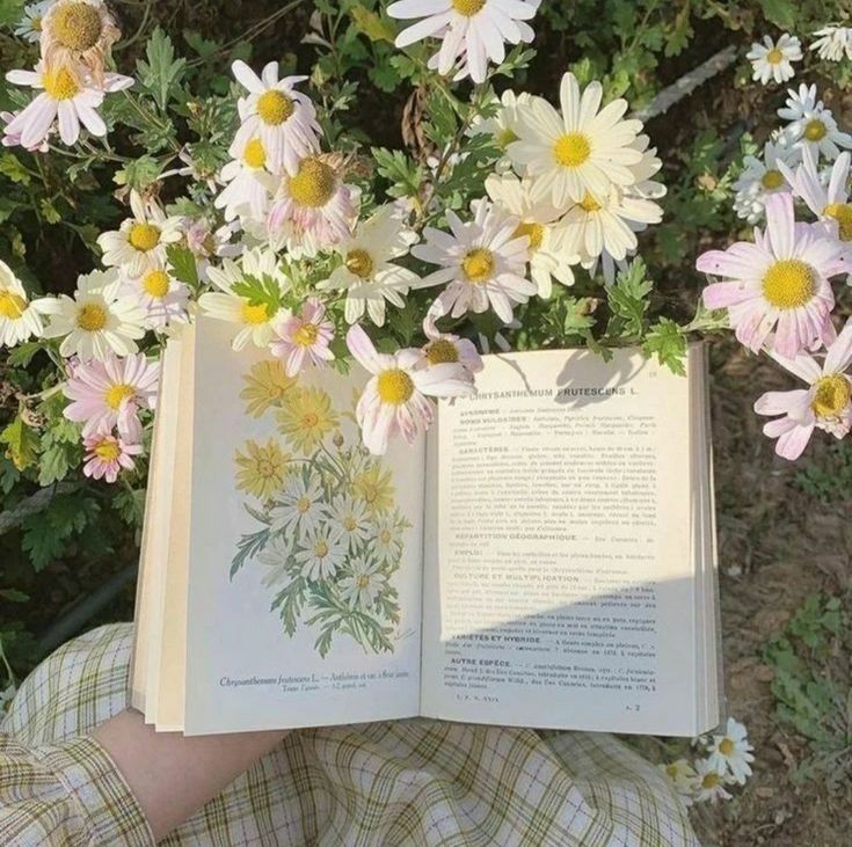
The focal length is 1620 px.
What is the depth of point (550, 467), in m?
0.716
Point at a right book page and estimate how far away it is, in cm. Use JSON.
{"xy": [567, 548], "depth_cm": 71.4}
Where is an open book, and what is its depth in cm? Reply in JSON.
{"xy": [429, 548], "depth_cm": 73.0}
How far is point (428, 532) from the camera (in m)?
0.732
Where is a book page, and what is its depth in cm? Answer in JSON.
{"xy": [297, 550], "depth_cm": 70.1}
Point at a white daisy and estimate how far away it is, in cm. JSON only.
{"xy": [575, 144], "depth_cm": 66.3}
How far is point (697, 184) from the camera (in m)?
0.922
